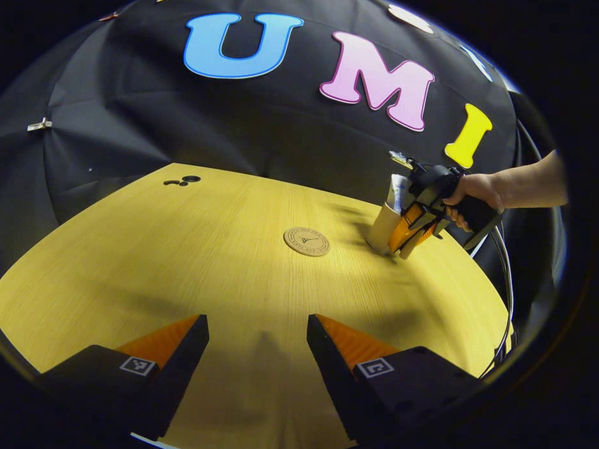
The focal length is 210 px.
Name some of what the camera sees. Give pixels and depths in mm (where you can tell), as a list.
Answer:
- cable (507,271)
- cup (382,221): 411 mm
- coaster (306,241): 379 mm
- yellow wooden table (171,268): 224 mm

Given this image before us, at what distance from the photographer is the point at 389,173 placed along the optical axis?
0.62 meters

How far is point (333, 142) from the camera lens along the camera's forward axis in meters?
0.56

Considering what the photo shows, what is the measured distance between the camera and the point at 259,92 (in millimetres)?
433

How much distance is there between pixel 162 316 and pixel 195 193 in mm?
339

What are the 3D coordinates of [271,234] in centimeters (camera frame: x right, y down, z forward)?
(-5.0, 2.0, 37.0)

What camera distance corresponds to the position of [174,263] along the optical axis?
233mm

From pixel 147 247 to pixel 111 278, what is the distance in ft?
0.27

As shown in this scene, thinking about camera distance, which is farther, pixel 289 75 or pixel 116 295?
pixel 289 75

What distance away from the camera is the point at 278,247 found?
33.9cm

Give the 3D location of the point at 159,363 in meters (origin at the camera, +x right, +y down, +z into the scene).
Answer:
(-0.064, 0.079, 0.061)

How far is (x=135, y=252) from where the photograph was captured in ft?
0.72

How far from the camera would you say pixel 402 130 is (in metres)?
0.53

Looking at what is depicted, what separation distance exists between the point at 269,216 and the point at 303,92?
38.9cm

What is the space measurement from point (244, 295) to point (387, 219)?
1.044 ft

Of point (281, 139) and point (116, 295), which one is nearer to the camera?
point (116, 295)

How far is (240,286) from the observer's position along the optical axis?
24.0 cm

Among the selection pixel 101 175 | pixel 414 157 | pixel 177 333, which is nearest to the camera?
pixel 177 333
